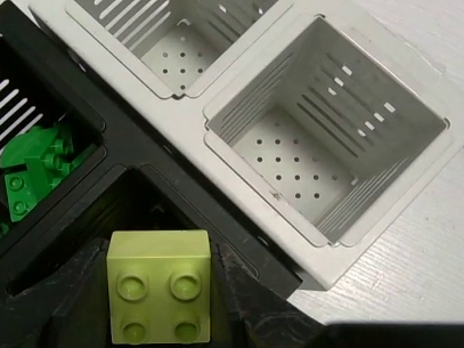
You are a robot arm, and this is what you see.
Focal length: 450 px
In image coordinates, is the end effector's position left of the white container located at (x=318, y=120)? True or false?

True

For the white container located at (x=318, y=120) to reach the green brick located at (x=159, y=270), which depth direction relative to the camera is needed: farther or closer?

closer

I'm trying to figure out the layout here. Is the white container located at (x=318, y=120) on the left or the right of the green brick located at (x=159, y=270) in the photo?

right

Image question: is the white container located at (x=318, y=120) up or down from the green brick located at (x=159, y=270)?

up

